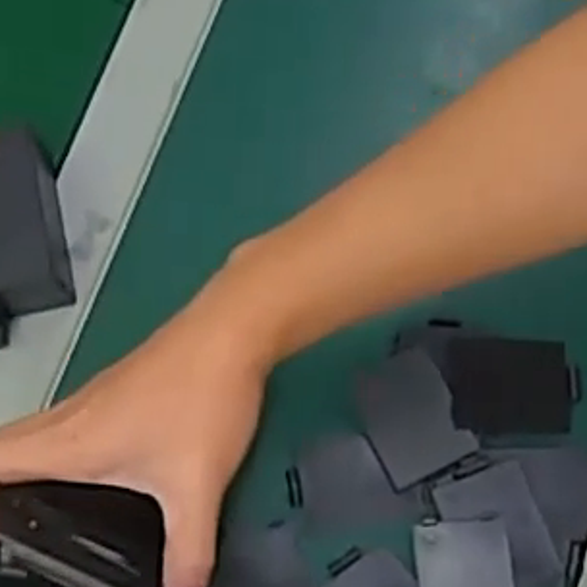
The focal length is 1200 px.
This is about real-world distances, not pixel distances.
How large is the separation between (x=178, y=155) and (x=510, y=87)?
0.236 m

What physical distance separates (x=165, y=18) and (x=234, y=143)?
0.092m

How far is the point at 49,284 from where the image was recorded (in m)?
0.589

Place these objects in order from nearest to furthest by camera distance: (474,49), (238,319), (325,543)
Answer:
(238,319), (325,543), (474,49)

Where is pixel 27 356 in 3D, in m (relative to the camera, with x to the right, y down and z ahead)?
(-0.133, 0.032, 0.604)

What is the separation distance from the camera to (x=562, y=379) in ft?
1.939

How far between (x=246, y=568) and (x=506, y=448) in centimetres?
14.1

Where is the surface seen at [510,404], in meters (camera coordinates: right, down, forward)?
(0.107, 0.055, 0.590)

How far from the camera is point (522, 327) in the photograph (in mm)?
597

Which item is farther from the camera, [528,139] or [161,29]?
[161,29]

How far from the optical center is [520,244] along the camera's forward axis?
0.445m

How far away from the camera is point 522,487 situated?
22.93 inches

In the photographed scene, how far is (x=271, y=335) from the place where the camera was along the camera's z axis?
46.5 centimetres

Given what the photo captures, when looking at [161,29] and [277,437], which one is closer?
[277,437]

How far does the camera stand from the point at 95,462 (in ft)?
1.548

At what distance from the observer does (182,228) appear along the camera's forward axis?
62.0 centimetres

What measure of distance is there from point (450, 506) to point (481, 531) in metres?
0.019

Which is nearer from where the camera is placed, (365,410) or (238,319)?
(238,319)

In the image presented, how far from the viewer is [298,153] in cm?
63.0

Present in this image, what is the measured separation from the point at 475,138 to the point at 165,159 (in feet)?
0.758

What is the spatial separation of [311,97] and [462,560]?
251mm

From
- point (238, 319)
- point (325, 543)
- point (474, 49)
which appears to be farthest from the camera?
point (474, 49)

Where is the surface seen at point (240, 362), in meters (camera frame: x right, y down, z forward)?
(-0.021, 0.027, 0.468)
